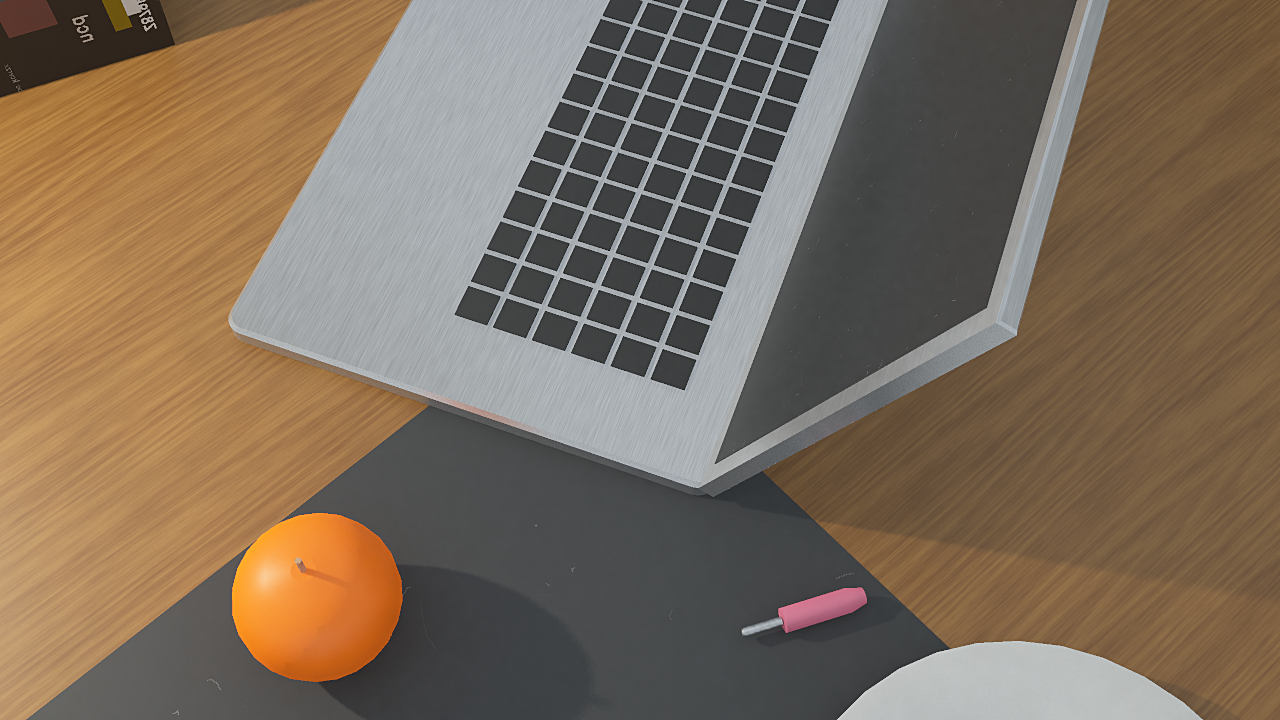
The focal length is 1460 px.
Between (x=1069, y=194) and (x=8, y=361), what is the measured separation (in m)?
0.508

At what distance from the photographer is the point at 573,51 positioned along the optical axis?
2.422 ft

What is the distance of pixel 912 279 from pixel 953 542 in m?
0.156

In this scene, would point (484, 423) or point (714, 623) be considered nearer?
point (714, 623)

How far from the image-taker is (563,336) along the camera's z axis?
65.8 cm

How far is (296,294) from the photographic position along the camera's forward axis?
0.668 meters

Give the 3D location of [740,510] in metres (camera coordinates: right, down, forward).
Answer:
(0.044, 0.065, 0.633)

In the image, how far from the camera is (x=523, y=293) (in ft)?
2.193

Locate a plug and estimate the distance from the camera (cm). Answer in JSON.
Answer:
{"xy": [812, 611], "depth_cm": 60.0}

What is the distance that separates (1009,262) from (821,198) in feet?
0.746

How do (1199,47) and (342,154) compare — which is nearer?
(342,154)

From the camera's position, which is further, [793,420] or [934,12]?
[934,12]

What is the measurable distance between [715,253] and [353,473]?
0.194 m

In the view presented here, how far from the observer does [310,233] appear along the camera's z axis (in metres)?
0.684

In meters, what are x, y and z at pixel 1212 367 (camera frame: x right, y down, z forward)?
(0.263, 0.003, 0.669)

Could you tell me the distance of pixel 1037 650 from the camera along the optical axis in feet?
1.932

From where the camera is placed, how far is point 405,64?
28.86 inches

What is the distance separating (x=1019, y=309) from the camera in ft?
1.460
